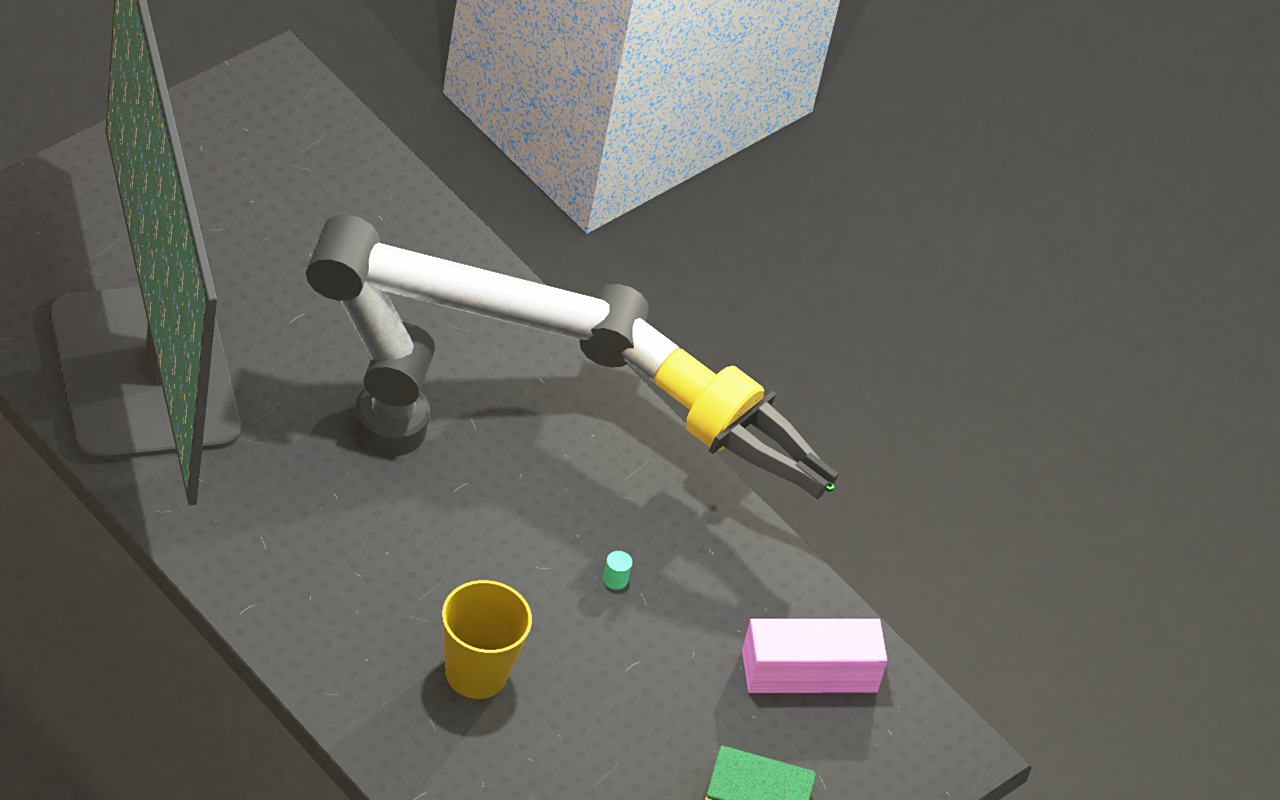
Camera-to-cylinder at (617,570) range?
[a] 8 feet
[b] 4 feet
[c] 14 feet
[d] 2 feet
[c]
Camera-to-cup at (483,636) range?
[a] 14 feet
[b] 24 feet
[a]
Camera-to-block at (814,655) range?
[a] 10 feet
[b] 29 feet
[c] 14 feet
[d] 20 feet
[c]
